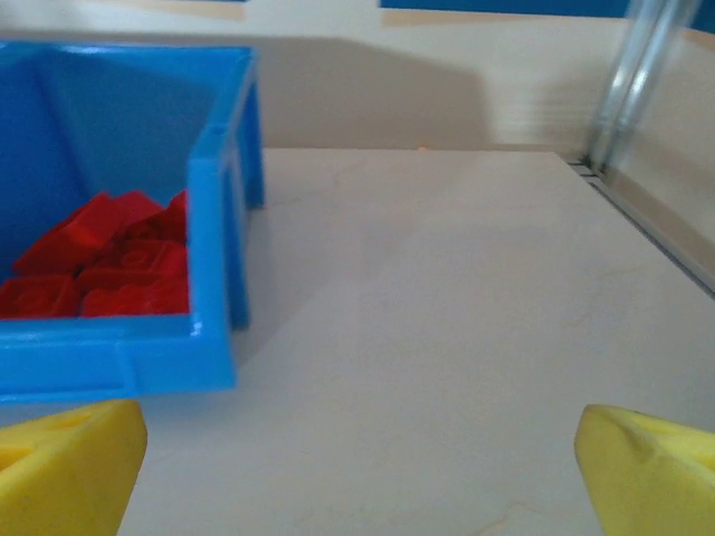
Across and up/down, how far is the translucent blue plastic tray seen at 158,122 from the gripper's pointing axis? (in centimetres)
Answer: 14.5 cm left, 2.5 cm up
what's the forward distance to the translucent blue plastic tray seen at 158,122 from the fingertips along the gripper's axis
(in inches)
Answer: 10.1 in
